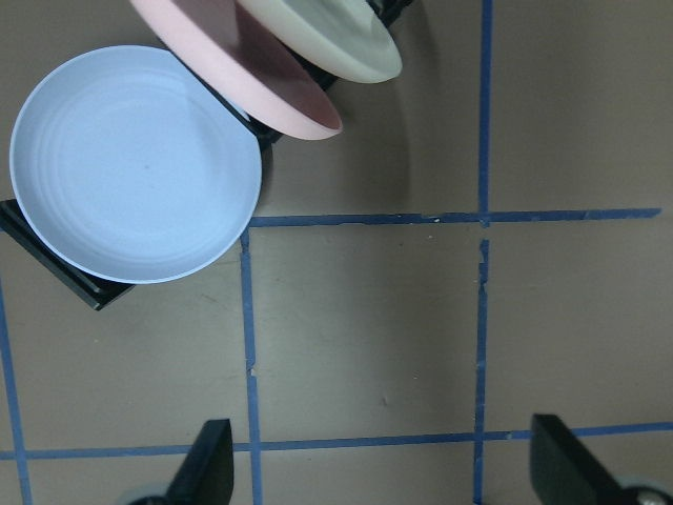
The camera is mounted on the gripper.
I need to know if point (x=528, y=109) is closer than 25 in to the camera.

yes

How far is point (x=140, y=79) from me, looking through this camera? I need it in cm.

42.7 cm

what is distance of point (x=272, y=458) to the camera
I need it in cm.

52.3 cm

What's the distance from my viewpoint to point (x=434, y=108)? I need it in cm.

47.2 cm

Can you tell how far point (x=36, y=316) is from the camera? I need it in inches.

19.0 in

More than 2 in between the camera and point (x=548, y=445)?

yes

